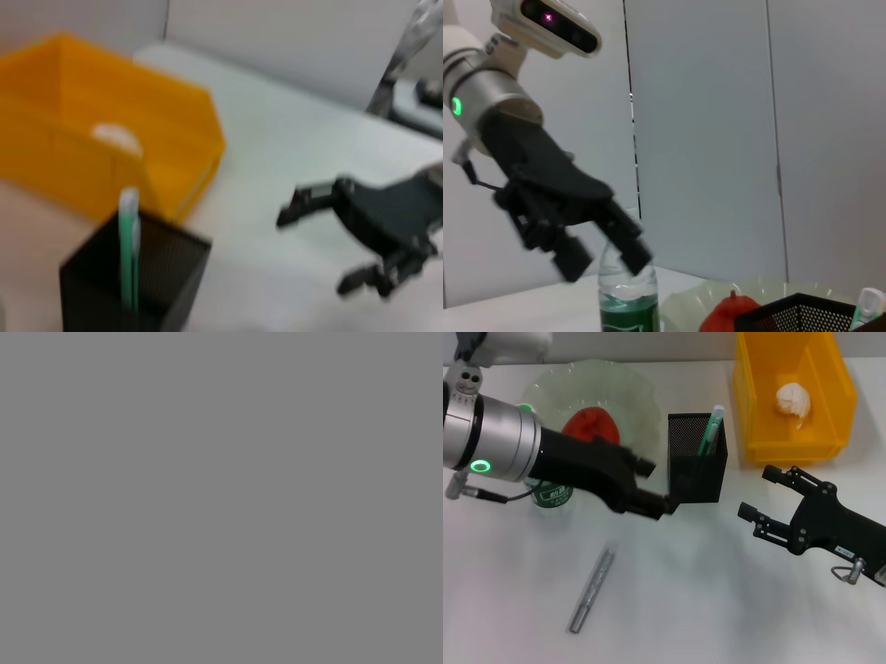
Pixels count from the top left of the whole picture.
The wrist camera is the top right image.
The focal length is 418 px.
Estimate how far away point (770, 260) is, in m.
0.675
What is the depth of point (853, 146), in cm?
55.2
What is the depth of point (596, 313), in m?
0.653
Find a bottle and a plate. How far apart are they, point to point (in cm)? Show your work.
Bottle: pixel (627, 304), depth ≈ 40.0 cm
Plate: pixel (684, 304), depth ≈ 51.7 cm
Difference in the image plane ≈ 7.0 cm
Depth difference = 51.7 - 40.0 = 11.7 cm
Distance = sqrt(difference in the image plane^2 + depth difference^2) = sqrt(7.0^2 + 11.7^2) = 13.6 cm
